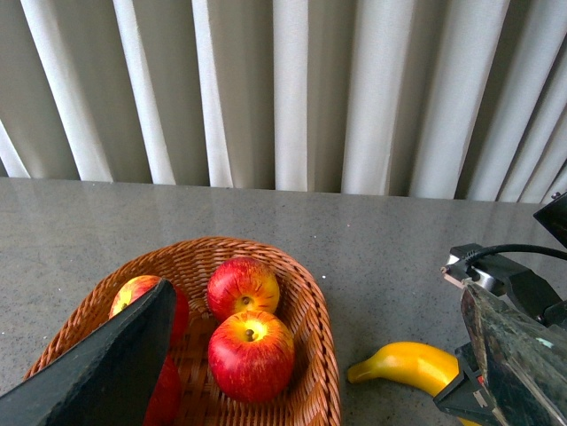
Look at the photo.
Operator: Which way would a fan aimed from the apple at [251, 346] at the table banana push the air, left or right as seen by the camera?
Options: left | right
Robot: right
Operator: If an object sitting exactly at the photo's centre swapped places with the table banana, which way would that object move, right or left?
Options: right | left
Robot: right
